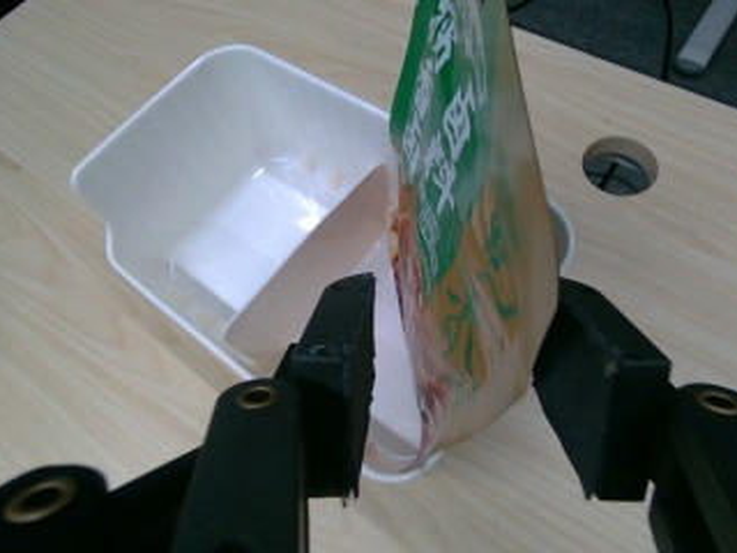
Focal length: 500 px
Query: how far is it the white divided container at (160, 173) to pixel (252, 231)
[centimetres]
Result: 6.7cm
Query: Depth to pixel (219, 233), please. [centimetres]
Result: 34.9cm
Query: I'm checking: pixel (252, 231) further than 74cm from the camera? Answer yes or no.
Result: no
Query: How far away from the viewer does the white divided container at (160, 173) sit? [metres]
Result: 0.307m
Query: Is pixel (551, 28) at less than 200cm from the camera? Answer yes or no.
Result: yes
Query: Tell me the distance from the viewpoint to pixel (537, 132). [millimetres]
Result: 350mm
